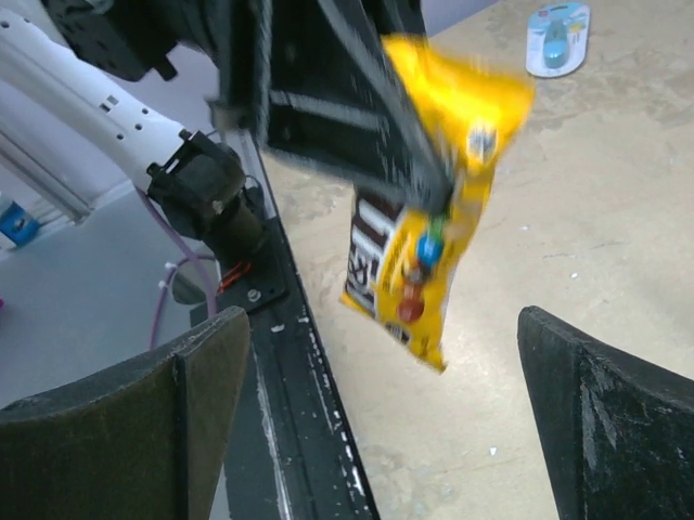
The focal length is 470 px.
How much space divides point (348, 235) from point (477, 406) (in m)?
0.244

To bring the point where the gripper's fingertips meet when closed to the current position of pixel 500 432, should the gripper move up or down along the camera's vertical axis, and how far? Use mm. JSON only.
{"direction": "down", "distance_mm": 113}

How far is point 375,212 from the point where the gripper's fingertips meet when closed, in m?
0.046

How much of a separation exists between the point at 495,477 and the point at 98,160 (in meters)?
0.710

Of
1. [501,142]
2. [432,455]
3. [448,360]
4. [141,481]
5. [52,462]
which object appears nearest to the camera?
[52,462]

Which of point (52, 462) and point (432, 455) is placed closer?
point (52, 462)

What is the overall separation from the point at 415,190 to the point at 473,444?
261 millimetres

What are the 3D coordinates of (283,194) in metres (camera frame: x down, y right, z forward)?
(-0.085, -0.081, 0.623)

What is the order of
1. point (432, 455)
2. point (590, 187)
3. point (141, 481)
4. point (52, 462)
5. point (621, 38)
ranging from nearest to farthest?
point (52, 462) → point (141, 481) → point (432, 455) → point (590, 187) → point (621, 38)

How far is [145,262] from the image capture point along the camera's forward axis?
0.641m

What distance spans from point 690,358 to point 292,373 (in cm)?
32.8

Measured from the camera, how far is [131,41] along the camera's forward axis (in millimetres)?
265

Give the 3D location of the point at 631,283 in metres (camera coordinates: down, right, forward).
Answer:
(0.019, 0.235, 0.367)

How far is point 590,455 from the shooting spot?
0.091 metres

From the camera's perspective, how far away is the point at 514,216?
45.5cm

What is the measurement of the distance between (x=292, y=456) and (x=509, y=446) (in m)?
0.177

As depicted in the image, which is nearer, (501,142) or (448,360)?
(501,142)

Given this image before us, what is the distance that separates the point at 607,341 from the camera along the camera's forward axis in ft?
1.144

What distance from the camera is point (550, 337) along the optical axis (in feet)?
0.379

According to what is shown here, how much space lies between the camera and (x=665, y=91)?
0.471 m

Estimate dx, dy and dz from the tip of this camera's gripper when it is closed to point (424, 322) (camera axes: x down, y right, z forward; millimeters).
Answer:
(7, 20, 38)

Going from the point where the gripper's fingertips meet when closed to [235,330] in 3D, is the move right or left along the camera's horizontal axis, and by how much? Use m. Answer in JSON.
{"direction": "left", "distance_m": 0.043}

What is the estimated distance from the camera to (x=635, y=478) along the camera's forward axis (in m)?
0.074

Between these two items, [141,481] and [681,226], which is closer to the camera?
[141,481]

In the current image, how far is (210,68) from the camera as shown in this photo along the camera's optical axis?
0.700m

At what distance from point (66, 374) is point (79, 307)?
101 mm

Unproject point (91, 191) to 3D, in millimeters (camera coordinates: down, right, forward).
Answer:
(-108, -399, 774)
